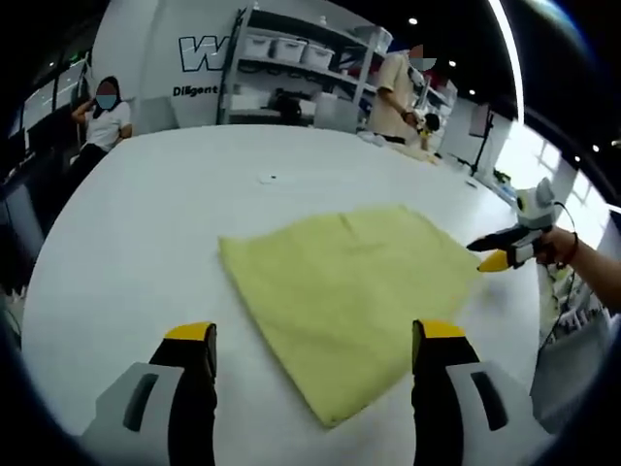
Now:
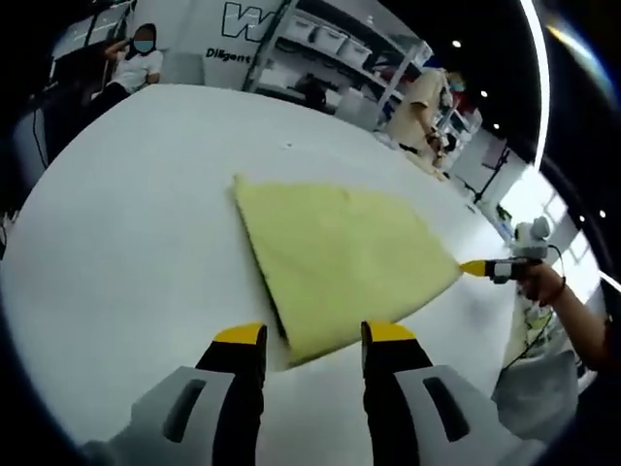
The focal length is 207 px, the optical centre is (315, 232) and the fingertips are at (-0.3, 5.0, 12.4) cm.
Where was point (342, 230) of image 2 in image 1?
[347, 268]
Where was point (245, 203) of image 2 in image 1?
[238, 271]
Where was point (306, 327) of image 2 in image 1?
[330, 395]
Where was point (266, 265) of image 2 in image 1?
[279, 347]
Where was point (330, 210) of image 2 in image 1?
[330, 246]
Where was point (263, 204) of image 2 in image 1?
[258, 266]
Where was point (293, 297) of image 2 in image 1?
[311, 369]
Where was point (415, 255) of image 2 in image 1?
[429, 266]
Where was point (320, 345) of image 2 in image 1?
[349, 407]
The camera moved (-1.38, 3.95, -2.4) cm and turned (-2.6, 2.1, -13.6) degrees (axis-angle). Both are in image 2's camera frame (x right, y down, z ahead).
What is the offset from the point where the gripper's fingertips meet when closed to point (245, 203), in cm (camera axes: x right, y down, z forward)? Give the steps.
Same point in image 1: (238, 271)
Lens distortion: small
Corrected for the turn = (238, 271) rotated by (2.6, -2.1, 13.6) degrees = (224, 242)
Parallax in y = 242 - 203 = 39 px
Pixels from centre = 242 - 232 = 10 px
Depth = (focal length * move down - pixels from centre * move ahead) / parallax = (207 * 3.95 - 10 * (-2.4)) / 39 = (817.65 - (-24)) / 39 = 841.65 / 39 = 21.6 cm
Right of the camera ~ -7.7 cm
Down from the camera ~ -3.2 cm
From the fingertips = (right, down, depth) - fingertips = (-7.7, -3.2, 21.6) - (-0.3, 5.0, 12.4) = (-7.4, -8.2, 9.2) cm
Between the fingers? no
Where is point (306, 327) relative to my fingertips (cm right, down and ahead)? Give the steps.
Same point in image 1: (330, 395)
Lens distortion: too large to triangulate
Depth by eye ~ 14.6 cm
Right of the camera ~ -0.7 cm
Down from the camera ~ 7.2 cm
From the fingertips = (right, down, depth) - fingertips = (-0.7, 7.2, 14.6) - (-0.3, 5.0, 12.4) = (-0.4, 2.2, 2.2) cm
Between the fingers? no
